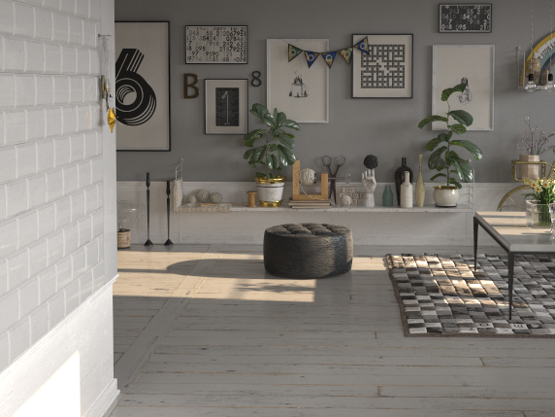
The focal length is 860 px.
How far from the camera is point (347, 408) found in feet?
13.5

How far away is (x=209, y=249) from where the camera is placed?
8.04 metres

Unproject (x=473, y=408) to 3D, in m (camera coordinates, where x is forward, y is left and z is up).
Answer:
(4.10, -0.93, -0.94)

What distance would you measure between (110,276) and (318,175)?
14.0 ft

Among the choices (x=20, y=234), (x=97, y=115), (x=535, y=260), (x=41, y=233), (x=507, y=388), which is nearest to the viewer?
(x=20, y=234)

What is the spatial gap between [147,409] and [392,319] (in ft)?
6.63

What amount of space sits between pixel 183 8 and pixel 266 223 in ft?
7.18

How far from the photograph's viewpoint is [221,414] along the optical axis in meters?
4.07

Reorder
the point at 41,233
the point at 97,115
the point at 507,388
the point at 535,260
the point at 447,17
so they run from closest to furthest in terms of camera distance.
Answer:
the point at 41,233 → the point at 97,115 → the point at 507,388 → the point at 535,260 → the point at 447,17

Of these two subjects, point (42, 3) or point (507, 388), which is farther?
point (507, 388)

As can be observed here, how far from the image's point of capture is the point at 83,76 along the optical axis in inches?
144

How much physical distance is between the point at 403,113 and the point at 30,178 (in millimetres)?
5448

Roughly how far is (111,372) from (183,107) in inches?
168

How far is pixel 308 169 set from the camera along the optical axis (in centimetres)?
795

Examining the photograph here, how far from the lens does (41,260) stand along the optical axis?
3183mm

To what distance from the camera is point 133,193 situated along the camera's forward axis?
8.34m

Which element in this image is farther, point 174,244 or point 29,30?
point 174,244

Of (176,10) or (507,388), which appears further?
(176,10)

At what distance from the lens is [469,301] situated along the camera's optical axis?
19.5 ft

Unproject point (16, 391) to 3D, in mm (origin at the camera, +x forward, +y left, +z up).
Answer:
(3052, 894, -620)

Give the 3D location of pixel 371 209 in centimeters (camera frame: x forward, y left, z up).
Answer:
(789, -86, -1)

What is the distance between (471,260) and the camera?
738 centimetres

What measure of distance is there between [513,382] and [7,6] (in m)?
3.08
